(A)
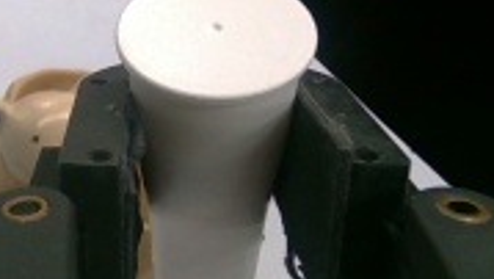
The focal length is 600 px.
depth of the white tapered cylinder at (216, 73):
9 cm
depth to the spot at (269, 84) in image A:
9 cm
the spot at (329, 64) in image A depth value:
119 cm
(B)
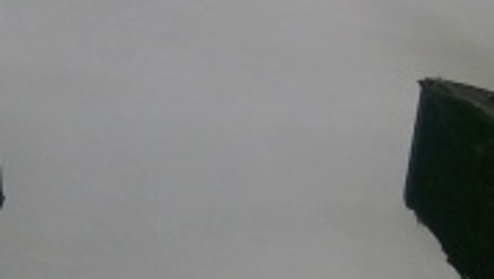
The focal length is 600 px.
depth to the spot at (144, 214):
17 cm
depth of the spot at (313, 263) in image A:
9 cm
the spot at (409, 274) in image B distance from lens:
22 cm
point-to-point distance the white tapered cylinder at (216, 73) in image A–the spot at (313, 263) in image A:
3 cm
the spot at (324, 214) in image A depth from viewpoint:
9 cm
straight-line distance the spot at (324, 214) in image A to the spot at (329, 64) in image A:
113 cm
